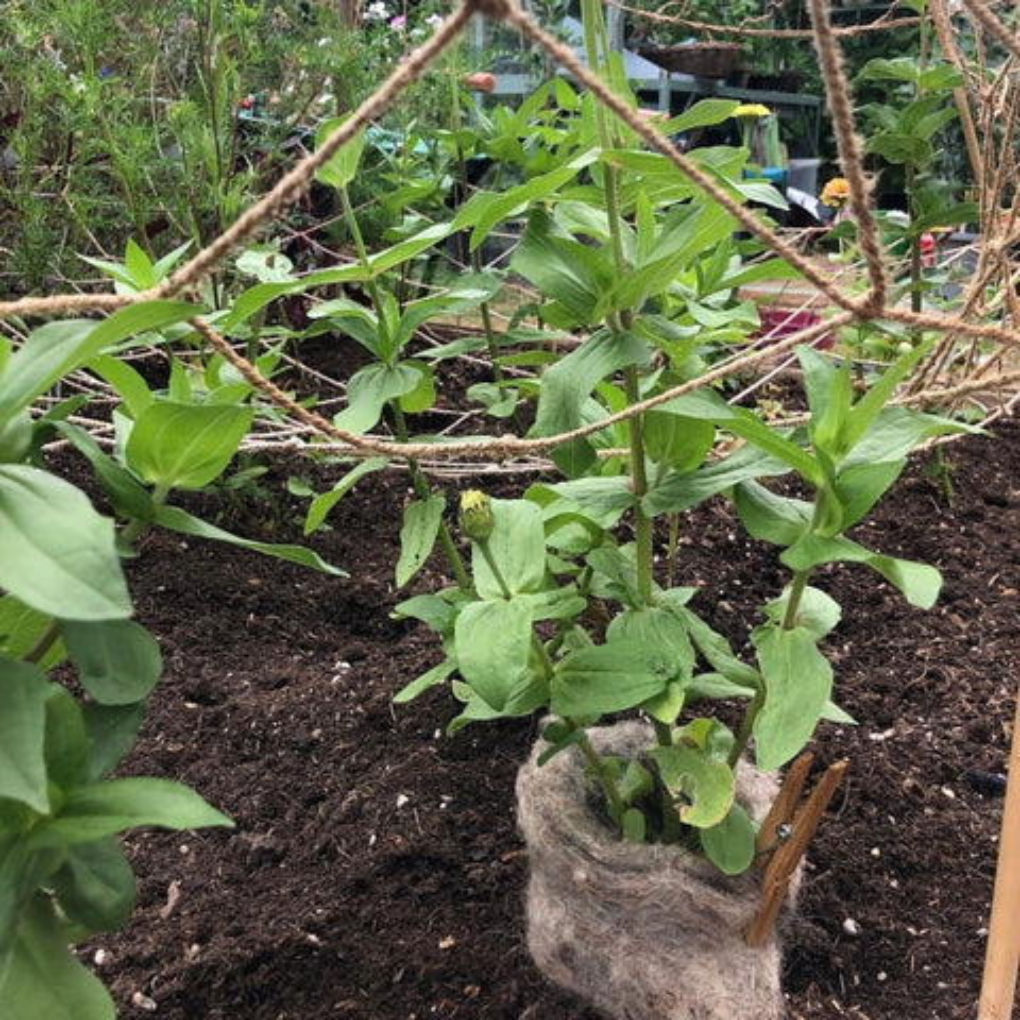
How far back from the lens is the plant stem at (638, 489)?
Answer: 25.4 in
Along the optical axis, what's the offset from the wooden clothespin at (787, 840) to the spot at pixel (377, 700)?
Answer: 8.8 in
How far is the spot at pixel (164, 443) from me, looking through this camera?
Answer: 20.9 in
I want the depth gap: how far behind the spot at pixel (9, 494) is the spot at pixel (587, 268)?
Answer: 6.2 in
Find the real distance, not the image one, between the plant stem at (638, 489) and the wooden clothespin at (787, 840).
Answer: 6.2 in
Could you work out the distance between the spot at pixel (377, 700) and the spot at pixel (9, 494)?
Answer: 17.5 in
